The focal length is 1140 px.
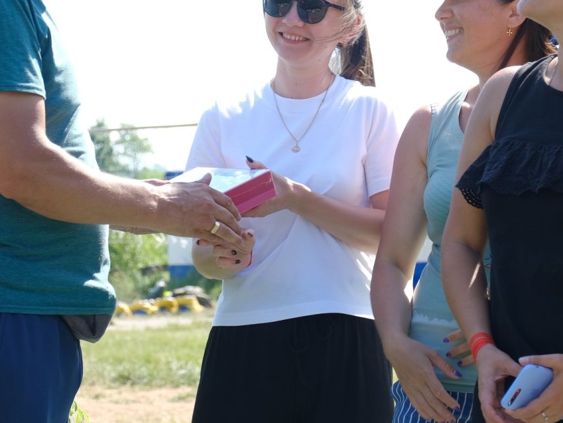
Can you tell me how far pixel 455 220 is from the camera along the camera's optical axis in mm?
2933

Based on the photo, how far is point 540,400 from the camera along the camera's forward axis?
8.04ft

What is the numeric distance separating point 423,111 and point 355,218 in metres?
0.37

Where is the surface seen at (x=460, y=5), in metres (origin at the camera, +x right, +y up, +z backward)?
(0.52, 0.60, -3.32)

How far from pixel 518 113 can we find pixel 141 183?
930 millimetres

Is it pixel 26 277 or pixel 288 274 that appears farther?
pixel 288 274

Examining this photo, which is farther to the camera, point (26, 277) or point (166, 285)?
point (166, 285)

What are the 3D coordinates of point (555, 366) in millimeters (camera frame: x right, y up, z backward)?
(582, -328, -2463)

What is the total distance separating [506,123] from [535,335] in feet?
1.69

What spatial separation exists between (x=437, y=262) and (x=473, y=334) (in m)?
0.53

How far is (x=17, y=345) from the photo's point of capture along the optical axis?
264 centimetres

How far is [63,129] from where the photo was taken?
2771 millimetres

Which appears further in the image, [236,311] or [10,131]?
[236,311]

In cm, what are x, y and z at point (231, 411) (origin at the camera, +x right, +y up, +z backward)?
(-14, -57, -331)

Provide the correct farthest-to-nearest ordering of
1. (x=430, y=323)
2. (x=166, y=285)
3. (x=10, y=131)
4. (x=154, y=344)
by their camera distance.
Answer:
(x=166, y=285) → (x=154, y=344) → (x=430, y=323) → (x=10, y=131)

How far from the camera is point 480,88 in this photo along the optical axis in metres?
3.29

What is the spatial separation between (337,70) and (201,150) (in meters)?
0.57

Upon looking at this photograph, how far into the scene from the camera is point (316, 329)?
11.0 ft

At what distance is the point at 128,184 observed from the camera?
274cm

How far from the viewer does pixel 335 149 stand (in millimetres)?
3517

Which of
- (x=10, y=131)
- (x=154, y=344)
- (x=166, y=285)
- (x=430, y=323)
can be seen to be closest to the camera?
(x=10, y=131)

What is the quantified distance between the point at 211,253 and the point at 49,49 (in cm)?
87

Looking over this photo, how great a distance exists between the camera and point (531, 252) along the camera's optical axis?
8.52ft
